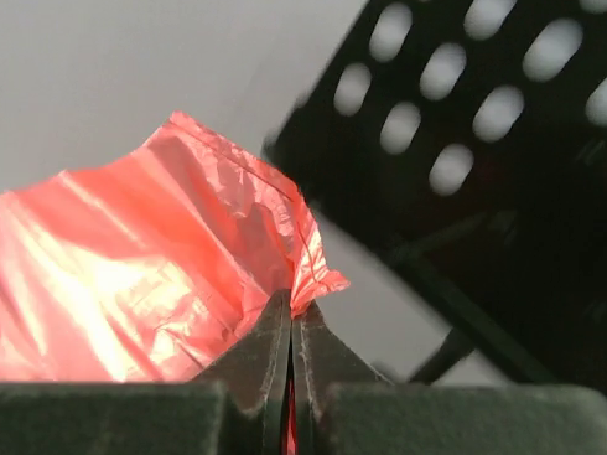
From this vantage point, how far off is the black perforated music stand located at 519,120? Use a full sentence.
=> Relative to the camera, the black perforated music stand located at 519,120 sits at a depth of 28.8 cm.
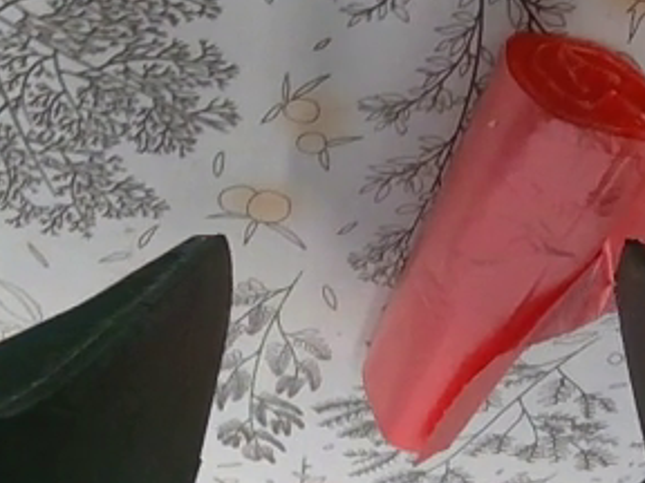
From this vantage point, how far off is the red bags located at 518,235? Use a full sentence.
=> Relative to the camera, the red bags located at 518,235 sits at a depth of 15.3 cm.
